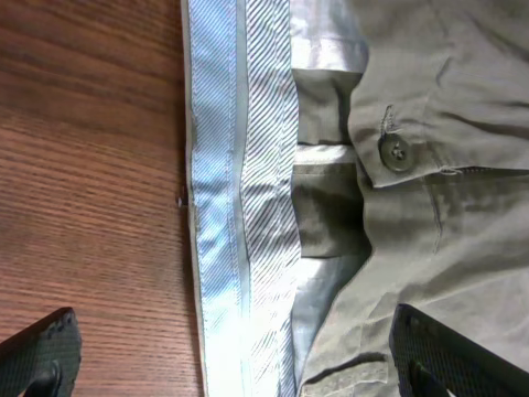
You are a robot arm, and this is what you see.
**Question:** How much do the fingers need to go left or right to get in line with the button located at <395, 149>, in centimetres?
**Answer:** Right by 7.0 cm

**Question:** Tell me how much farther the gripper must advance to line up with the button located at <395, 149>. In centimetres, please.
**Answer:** Approximately 8.2 cm

